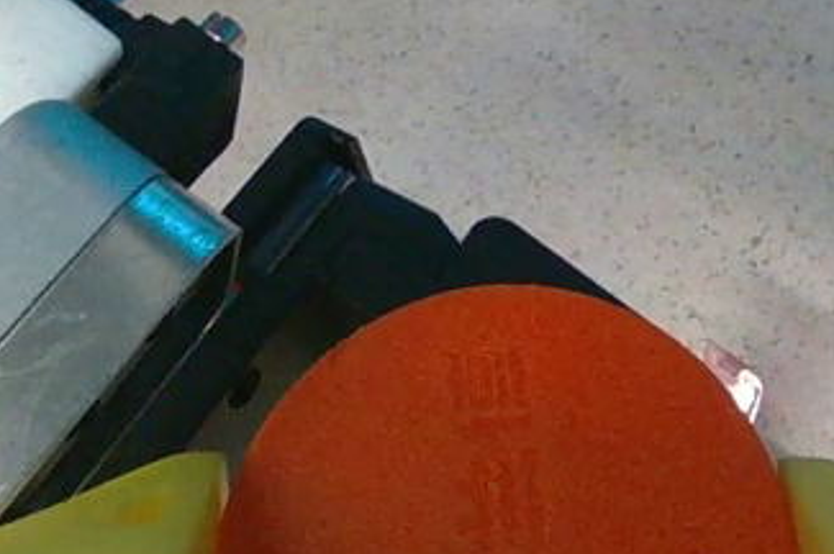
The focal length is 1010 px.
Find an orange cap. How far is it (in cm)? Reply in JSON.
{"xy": [509, 524], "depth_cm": 7.7}
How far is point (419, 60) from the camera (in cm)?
52.9
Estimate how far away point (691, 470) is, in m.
0.079
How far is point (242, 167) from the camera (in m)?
0.555
